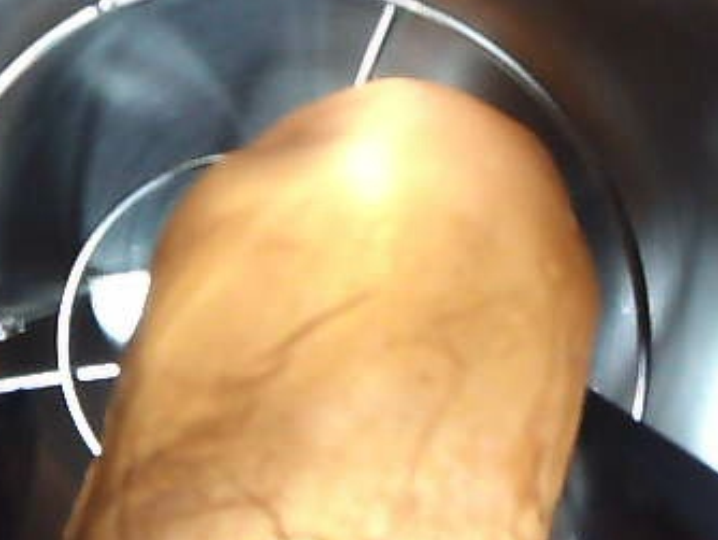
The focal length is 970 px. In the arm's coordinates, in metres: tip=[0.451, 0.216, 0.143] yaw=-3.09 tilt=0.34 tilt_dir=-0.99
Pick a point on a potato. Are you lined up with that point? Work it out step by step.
Potato: at (317, 500)
Where the gripper would land: (302, 417)
Error right in the picture ≈ 0.007 m
Error up in the picture ≈ 0.004 m
Picture right, in the arm's axes = (cos(yaw), sin(yaw)) = (cos(-3.09), sin(-3.09)) = (-0.999, -0.052)
Picture up, in the arm's axes = (-sin(yaw), cos(yaw)) = (0.052, -0.999)
Move = error right × picture right + error up × picture up = 0.007 × (-0.999, -0.052) + 0.004 × (0.052, -0.999) = (-0.007, -0.004) m
Target = tip + move = (0.451, 0.216) + (-0.007, -0.004) = (0.444, 0.212) m
Length of the move = √((-0.007)² + (-0.004)²) = 0.008 m
Lined up (within 0.02 m)? 0.008 < 0.02, so yes
